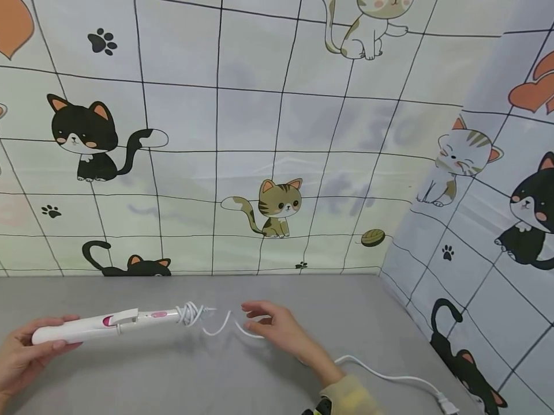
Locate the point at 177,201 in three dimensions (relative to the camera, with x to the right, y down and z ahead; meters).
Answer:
(-0.206, -0.015, 0.545)

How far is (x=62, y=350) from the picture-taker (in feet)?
1.293

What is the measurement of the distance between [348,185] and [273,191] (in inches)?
7.06

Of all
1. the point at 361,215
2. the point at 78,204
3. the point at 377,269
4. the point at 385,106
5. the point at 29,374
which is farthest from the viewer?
the point at 377,269

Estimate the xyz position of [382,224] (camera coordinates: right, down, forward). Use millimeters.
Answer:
(268, 49, 738)

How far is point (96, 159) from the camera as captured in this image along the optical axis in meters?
0.460

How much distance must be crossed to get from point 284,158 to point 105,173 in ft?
1.137

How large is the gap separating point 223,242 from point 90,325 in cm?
31.2

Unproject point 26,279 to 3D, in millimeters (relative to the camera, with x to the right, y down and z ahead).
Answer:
(-583, 187, 579)

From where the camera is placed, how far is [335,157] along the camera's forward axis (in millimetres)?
603

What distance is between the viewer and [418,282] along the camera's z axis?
0.671 m

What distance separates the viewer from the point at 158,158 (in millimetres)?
471

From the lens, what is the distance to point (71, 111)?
0.398 metres

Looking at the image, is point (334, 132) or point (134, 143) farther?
point (334, 132)

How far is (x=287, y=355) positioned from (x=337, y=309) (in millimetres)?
197

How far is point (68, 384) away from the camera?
1.380 feet

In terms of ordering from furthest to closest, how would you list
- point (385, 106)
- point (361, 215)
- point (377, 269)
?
point (377, 269) > point (361, 215) > point (385, 106)

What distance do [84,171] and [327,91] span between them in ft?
1.556

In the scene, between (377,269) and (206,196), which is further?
(377,269)

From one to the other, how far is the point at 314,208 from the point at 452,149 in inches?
11.31

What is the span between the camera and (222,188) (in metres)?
0.543

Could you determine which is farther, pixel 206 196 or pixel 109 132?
pixel 206 196

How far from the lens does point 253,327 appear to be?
1.600 ft
